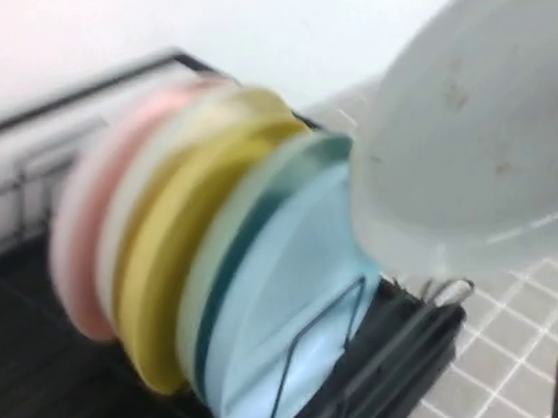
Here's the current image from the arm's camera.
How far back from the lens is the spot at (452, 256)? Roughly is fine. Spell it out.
Forty centimetres
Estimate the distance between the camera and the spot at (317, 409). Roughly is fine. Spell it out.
Fifty-three centimetres
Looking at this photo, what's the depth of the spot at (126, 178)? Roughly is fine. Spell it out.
Forty-five centimetres
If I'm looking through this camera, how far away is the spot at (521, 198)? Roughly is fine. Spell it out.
Thirty-nine centimetres
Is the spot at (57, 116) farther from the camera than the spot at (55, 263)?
Yep
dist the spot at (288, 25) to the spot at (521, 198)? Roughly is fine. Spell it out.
Forty-one centimetres
